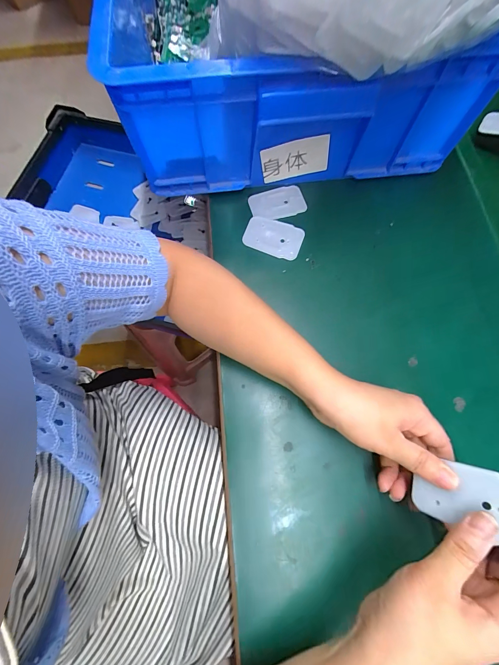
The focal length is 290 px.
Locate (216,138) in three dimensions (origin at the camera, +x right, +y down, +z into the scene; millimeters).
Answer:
(-36, -207, 314)

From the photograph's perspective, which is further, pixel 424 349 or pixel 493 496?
pixel 424 349

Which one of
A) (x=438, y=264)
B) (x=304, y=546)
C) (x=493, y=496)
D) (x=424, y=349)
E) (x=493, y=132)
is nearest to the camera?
(x=493, y=496)

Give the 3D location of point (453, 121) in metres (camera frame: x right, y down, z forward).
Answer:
(0.227, -0.235, 0.327)

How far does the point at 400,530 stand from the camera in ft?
0.879

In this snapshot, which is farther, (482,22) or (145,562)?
(145,562)

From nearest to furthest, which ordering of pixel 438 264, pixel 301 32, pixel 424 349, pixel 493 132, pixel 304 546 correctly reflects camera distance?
1. pixel 301 32
2. pixel 304 546
3. pixel 424 349
4. pixel 438 264
5. pixel 493 132

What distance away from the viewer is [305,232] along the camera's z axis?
0.359 metres

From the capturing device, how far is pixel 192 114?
0.281m

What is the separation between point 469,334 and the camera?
32.1 centimetres

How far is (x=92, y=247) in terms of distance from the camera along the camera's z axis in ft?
0.684

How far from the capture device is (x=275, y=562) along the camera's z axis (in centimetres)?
26.1

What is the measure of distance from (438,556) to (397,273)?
0.868 feet

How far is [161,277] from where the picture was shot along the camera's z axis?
0.261 m

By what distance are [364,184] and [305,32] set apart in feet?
0.651

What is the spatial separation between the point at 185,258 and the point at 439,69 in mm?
284

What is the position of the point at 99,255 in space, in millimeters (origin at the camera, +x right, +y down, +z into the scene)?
(-108, -56, 213)

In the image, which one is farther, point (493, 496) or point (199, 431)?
point (199, 431)

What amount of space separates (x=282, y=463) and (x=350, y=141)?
0.349m

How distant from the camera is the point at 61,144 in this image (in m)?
0.762

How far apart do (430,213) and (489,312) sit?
0.141 m

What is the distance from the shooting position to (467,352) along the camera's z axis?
31.5 centimetres

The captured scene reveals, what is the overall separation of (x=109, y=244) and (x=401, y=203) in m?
0.349
